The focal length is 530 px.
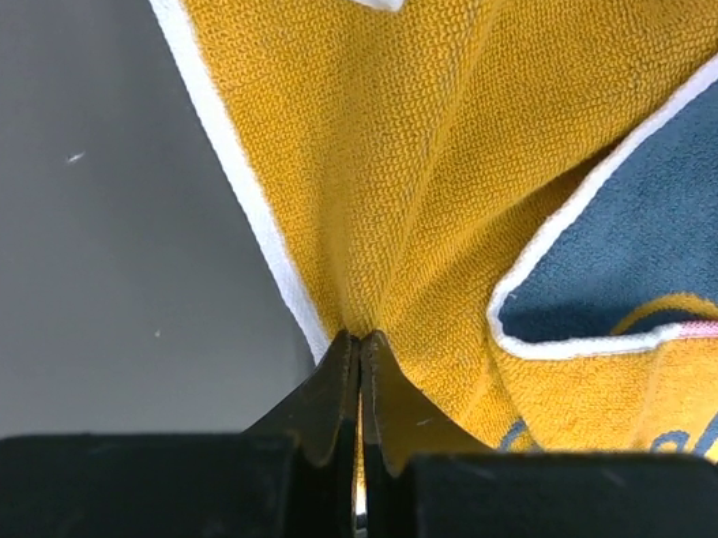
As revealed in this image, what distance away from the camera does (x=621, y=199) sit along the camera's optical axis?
15.0 cm

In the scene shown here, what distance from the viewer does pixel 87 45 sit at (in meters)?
0.113

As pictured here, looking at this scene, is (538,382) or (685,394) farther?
(685,394)

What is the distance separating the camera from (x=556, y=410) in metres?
0.177

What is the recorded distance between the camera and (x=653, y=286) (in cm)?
17.0

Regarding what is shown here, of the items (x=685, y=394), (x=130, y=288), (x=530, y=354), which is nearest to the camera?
(x=130, y=288)

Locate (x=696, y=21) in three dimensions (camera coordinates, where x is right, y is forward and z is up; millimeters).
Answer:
(81, 127, 59)

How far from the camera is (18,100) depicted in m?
0.114

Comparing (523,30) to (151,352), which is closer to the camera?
(523,30)

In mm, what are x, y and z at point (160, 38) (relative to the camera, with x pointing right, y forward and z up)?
(-43, 115, 50)

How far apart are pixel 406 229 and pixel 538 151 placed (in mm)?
39

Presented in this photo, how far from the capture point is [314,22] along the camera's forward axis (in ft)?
0.388

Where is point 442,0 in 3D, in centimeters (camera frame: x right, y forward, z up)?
(1.7, 10.9, 5.5)

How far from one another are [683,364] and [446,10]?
14.5 centimetres

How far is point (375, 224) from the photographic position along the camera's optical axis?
0.417ft

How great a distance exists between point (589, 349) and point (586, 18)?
96mm

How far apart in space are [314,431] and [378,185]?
63 mm

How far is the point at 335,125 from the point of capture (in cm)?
12.7

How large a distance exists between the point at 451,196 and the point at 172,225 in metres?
0.072

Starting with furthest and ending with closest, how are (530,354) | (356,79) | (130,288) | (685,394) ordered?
1. (685,394)
2. (530,354)
3. (130,288)
4. (356,79)

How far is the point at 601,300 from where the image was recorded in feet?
0.553

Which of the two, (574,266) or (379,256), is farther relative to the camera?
(574,266)

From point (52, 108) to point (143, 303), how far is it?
53mm
